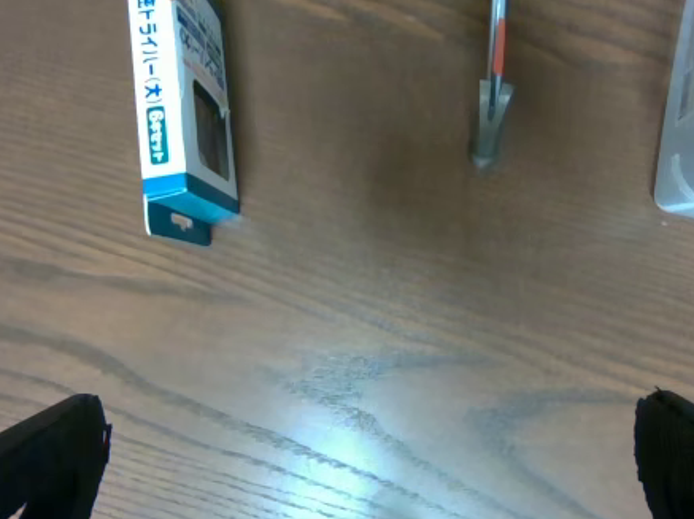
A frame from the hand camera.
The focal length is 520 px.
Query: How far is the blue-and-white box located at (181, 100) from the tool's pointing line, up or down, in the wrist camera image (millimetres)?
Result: It's 23 millimetres up.
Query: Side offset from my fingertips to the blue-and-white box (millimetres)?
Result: 92 millimetres to the left to line up with the blue-and-white box.
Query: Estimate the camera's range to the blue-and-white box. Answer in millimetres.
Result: The blue-and-white box sits about 238 millimetres away.
